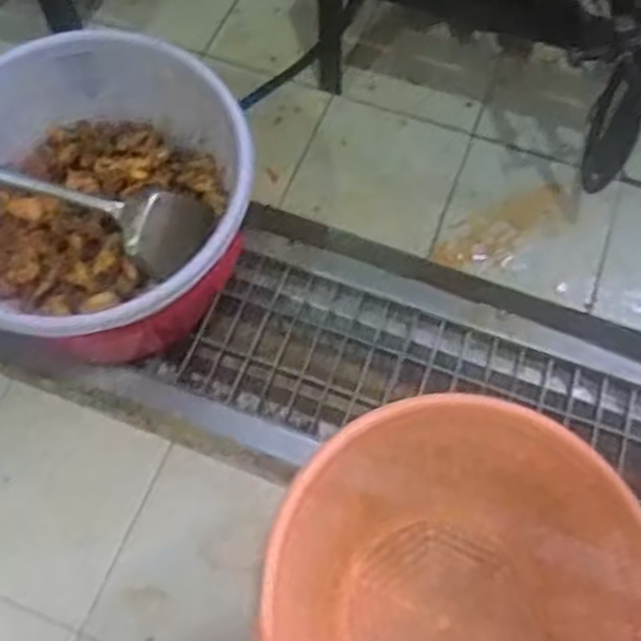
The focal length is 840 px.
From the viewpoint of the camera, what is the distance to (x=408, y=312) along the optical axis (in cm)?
156.2

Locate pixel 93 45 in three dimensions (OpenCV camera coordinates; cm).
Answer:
(-38.8, -46.8, 138.4)

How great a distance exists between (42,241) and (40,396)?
28.1cm

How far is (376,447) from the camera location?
1.295m

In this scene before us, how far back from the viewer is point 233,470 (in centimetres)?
140.6

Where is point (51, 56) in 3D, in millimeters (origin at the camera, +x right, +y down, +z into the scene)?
(-451, -442, 1363)

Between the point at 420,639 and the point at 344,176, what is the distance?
0.825 m

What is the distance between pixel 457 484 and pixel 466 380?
201 millimetres

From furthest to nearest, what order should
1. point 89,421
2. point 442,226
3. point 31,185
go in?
point 442,226 → point 89,421 → point 31,185

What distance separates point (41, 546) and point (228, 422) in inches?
13.73

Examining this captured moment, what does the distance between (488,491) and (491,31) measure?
0.957m

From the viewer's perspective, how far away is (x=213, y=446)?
146.2 cm

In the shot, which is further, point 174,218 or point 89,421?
point 89,421

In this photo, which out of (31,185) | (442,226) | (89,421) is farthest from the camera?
(442,226)

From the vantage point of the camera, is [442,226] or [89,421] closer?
[89,421]

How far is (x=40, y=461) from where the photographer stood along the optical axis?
4.741 ft

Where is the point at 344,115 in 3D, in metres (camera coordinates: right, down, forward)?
(0.048, -0.415, 1.654)

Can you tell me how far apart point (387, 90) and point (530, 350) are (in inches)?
23.56

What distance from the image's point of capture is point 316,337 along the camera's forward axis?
157.3 centimetres

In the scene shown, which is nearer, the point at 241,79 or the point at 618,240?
the point at 618,240

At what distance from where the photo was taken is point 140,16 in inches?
74.35

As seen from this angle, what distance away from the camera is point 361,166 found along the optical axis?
64.64 inches

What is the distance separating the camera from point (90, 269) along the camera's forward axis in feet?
4.372
